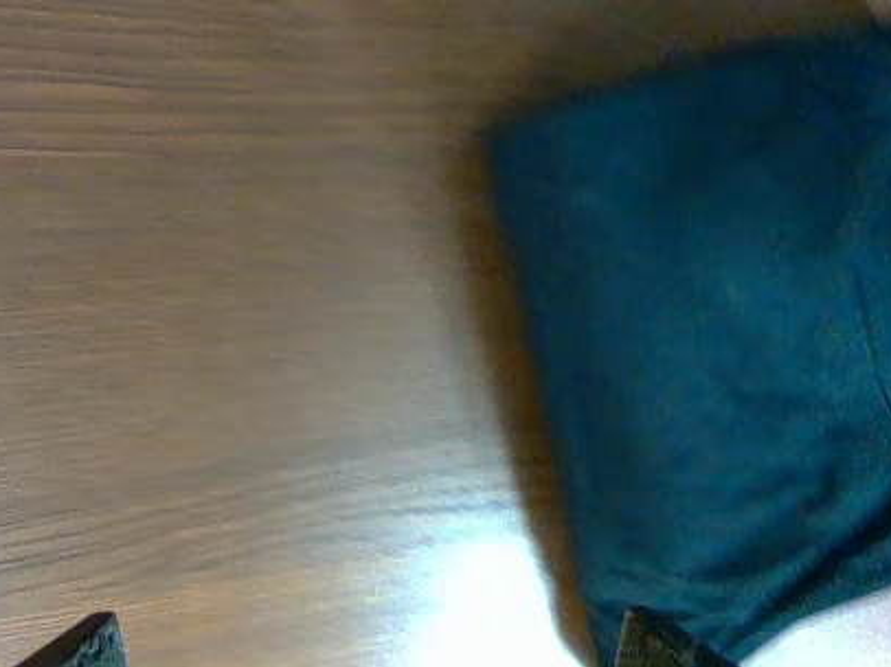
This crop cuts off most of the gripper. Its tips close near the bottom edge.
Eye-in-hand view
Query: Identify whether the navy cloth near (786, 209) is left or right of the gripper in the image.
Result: Right
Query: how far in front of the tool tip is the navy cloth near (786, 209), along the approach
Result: About 211 millimeters
